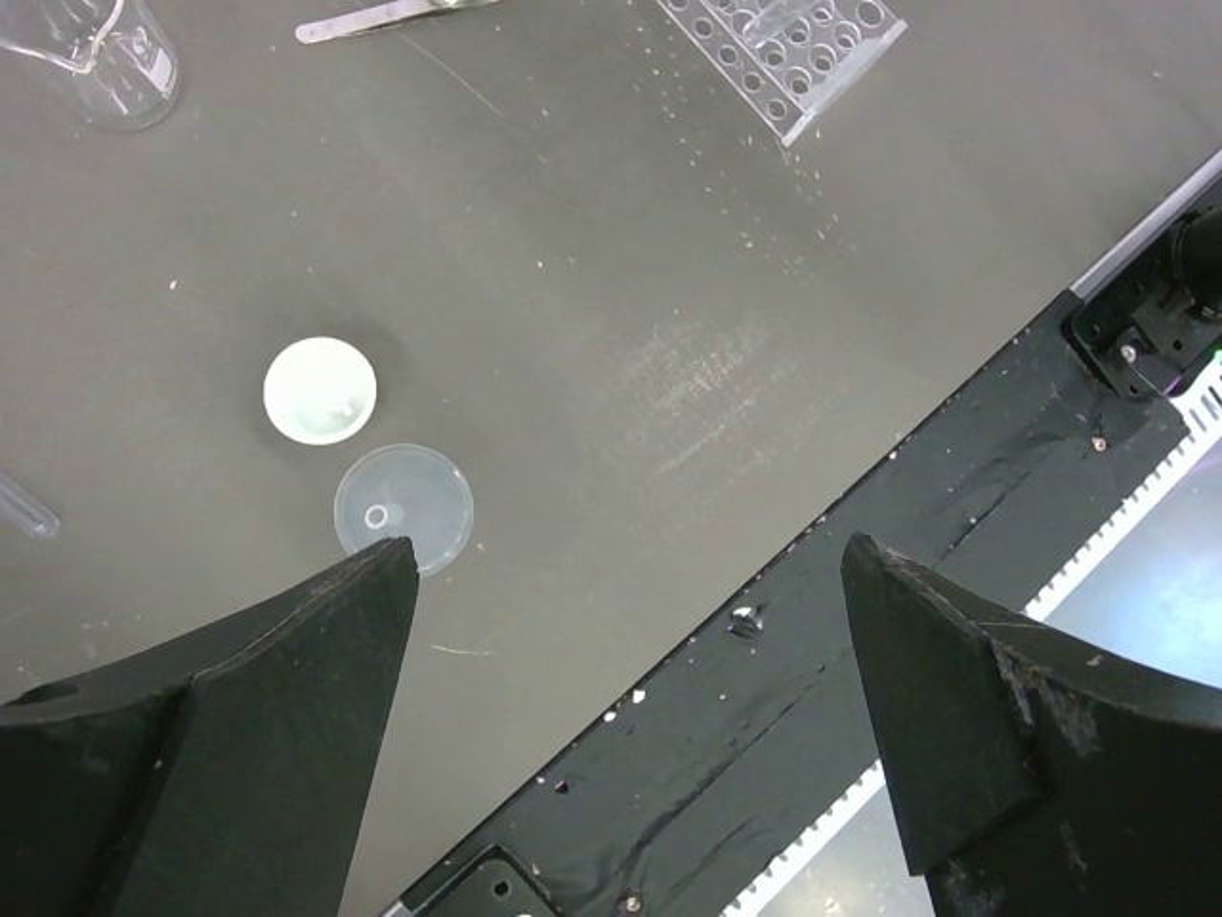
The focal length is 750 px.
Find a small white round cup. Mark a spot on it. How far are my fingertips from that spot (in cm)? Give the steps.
Where the fingertips would meet: at (625, 556), depth ≈ 14.9 cm
Small white round cup: at (319, 386), depth ≈ 31.9 cm
Forward = object depth - fingertip depth = 31.9 - 14.9 = 17.0 cm
Right of the fingertips ≈ -13.0 cm
Down from the fingertips ≈ -5.0 cm
Total distance = sqrt(forward^2 + right^2 + down^2) = sqrt(17.0^2 + (-13.0)^2 + (-5.0)^2) = 22.0 cm
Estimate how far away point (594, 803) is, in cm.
36.2
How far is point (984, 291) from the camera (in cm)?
42.1
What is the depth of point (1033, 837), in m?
0.078
